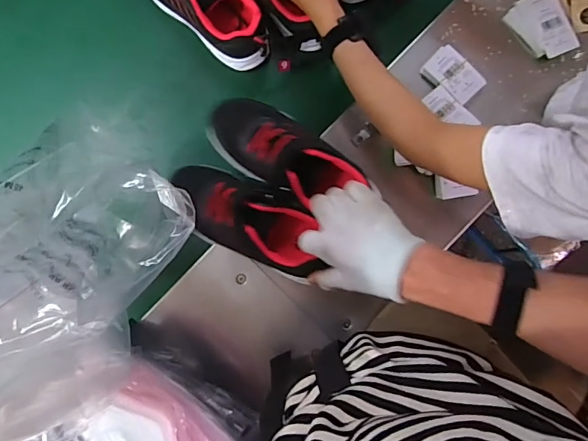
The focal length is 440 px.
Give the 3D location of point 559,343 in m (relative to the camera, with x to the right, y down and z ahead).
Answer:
(0.207, 0.095, 0.369)

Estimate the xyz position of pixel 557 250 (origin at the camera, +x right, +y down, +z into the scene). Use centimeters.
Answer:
(49.6, 5.4, 88.2)

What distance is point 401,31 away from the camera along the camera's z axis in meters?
0.654

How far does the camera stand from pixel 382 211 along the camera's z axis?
46.3 centimetres

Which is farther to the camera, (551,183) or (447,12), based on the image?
(447,12)

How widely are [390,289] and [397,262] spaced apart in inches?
1.17

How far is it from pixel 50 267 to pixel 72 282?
0.108 ft

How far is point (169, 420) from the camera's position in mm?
473

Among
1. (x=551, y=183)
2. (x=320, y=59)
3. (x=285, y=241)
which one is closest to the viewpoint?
(x=551, y=183)

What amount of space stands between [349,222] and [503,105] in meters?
0.374

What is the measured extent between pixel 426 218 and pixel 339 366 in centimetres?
43.2

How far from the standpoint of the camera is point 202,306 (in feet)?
2.764

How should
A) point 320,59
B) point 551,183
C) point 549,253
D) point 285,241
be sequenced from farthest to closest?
point 549,253
point 320,59
point 285,241
point 551,183

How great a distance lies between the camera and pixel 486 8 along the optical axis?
0.654m

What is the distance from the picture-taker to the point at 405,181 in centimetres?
80.2

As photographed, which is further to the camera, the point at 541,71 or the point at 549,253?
the point at 549,253

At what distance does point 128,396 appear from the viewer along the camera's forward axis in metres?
0.465

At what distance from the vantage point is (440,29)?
650mm

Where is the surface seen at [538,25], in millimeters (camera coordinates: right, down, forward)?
(347, -281, 645)

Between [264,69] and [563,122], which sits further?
[264,69]

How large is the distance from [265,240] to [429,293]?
0.192 m

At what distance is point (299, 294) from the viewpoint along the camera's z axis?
66.0cm

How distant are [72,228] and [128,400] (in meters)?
0.196
